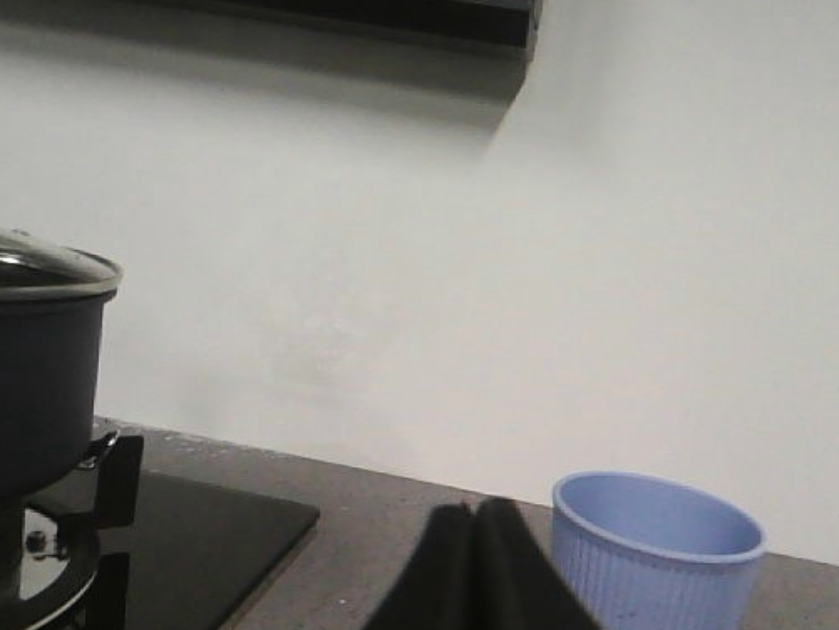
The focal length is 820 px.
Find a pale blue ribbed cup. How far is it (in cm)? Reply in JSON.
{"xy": [655, 553], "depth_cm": 28.1}
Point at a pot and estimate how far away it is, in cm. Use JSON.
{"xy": [24, 299], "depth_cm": 31.3}
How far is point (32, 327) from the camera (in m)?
0.320
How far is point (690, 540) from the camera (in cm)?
34.9
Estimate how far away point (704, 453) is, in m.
0.580
